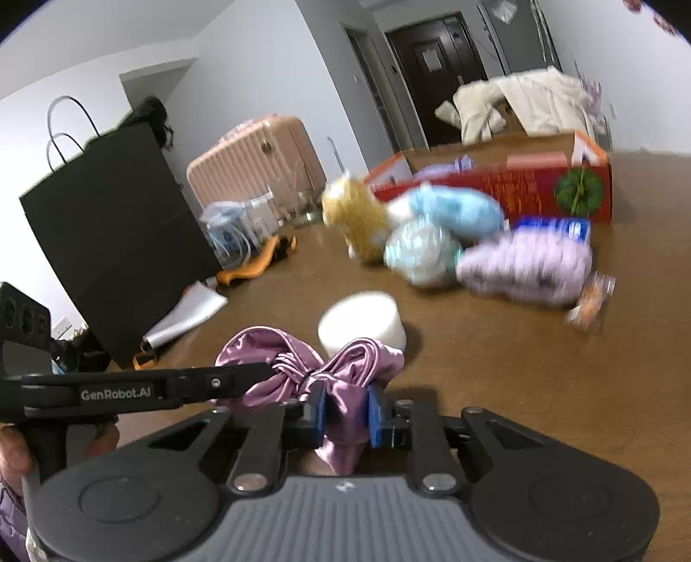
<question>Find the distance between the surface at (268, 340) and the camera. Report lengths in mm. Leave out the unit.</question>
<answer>184</answer>
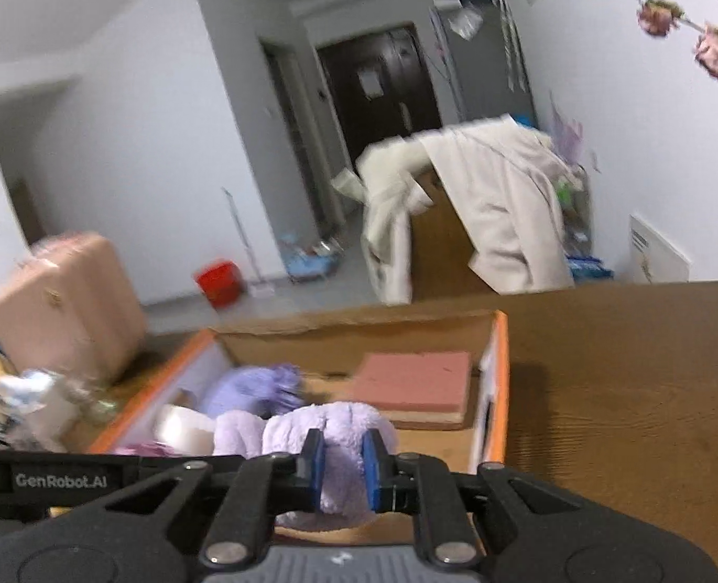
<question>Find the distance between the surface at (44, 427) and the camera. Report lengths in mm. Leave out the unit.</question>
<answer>384</answer>
